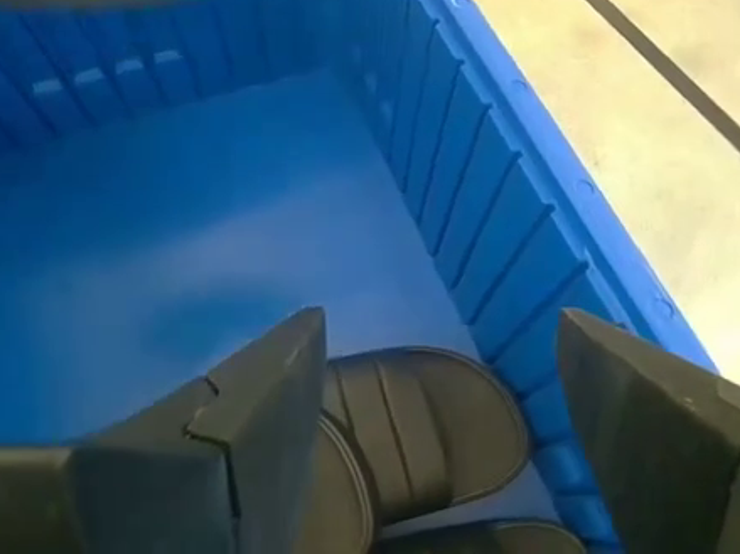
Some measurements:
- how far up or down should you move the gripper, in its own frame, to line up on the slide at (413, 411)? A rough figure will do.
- down 15 cm
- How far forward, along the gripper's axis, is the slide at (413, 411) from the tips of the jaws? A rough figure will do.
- 18 cm
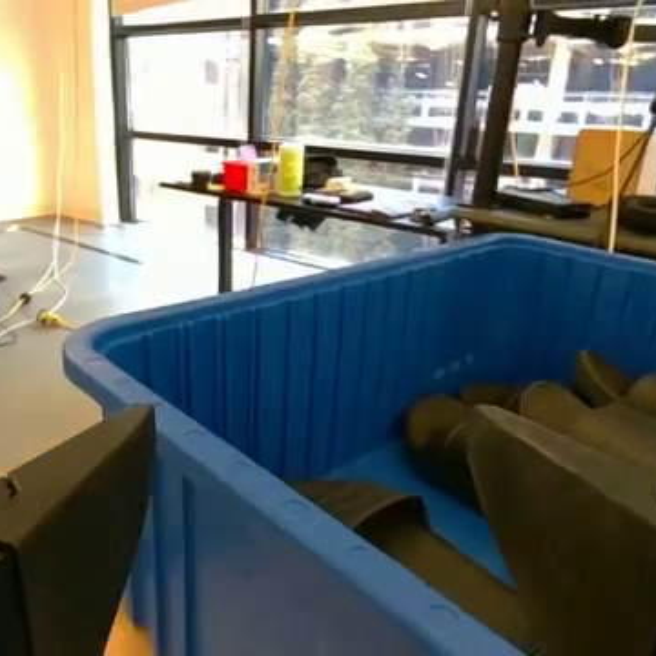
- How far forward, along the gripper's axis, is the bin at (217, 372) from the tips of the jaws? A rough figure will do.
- 30 cm
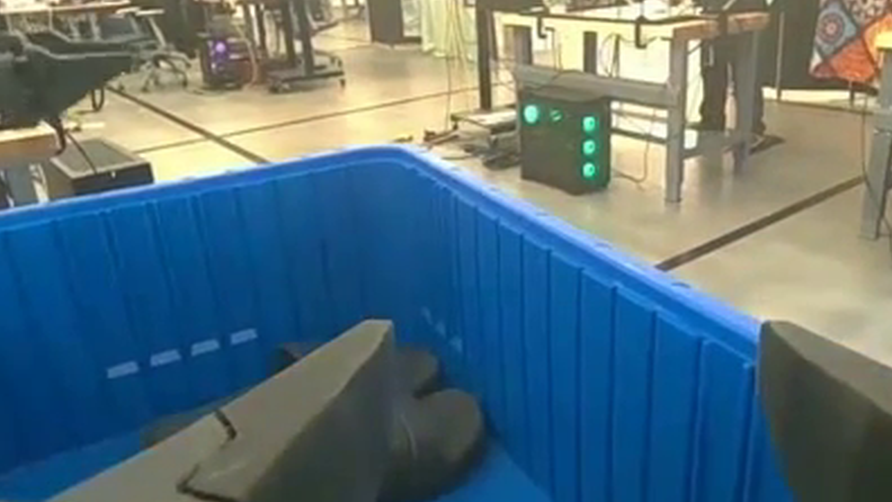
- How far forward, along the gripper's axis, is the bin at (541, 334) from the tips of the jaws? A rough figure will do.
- 31 cm
